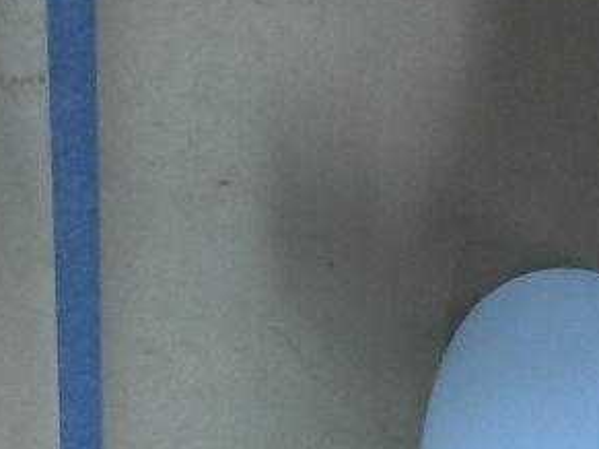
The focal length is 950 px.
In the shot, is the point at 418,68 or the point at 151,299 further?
the point at 151,299

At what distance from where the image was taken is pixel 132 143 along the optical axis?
21.1 cm

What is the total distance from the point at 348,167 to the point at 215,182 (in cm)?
2.9

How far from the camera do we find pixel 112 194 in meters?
0.214

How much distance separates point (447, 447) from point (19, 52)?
121 mm

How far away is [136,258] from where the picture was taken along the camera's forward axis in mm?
219

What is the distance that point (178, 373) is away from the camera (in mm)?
227

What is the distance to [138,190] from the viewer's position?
8.42 inches

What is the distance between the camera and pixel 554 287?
0.642 ft

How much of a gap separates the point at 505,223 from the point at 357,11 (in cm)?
5.7

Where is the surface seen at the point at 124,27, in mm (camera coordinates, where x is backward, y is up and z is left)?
(-203, 40, 35)

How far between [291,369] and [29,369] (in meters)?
0.061

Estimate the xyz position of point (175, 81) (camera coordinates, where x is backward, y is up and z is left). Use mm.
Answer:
(-206, 30, 26)

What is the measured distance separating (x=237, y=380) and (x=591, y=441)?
0.388 ft

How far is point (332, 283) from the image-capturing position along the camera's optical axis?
0.218m

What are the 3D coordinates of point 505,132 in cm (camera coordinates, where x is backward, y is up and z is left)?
(-20.4, 2.0, -4.5)

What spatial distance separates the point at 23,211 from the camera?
0.217 m

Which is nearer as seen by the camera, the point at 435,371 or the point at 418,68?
the point at 418,68

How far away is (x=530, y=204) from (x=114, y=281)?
95 mm

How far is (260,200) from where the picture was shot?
0.213 meters
